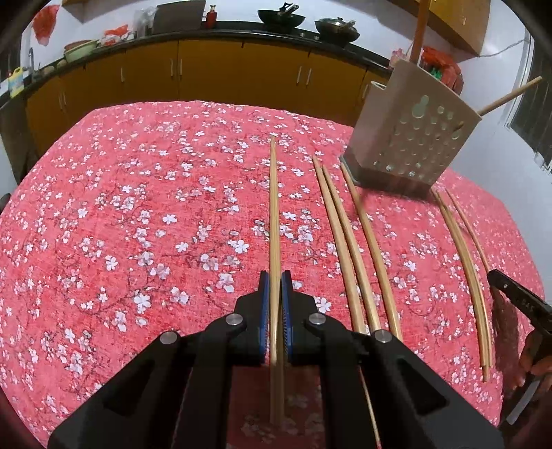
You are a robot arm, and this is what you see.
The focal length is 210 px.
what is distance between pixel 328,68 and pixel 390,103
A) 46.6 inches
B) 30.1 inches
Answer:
A) 46.6 inches
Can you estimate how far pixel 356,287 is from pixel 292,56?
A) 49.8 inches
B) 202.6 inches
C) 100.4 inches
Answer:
A) 49.8 inches
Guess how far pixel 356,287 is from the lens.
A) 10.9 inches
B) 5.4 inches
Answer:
B) 5.4 inches
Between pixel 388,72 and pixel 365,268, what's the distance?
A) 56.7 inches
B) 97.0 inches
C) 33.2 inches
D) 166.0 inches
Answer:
A) 56.7 inches
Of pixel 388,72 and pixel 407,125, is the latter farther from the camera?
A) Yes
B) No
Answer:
B) No
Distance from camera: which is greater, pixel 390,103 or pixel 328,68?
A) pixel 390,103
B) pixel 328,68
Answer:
B) pixel 328,68
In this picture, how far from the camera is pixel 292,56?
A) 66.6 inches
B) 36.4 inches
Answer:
B) 36.4 inches
